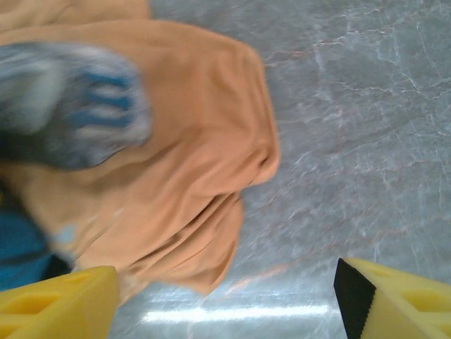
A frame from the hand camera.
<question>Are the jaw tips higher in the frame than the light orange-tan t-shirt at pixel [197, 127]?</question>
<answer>No</answer>
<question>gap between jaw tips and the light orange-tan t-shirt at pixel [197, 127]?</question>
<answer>About 0.137 metres</answer>
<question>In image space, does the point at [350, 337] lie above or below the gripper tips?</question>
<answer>Below</answer>
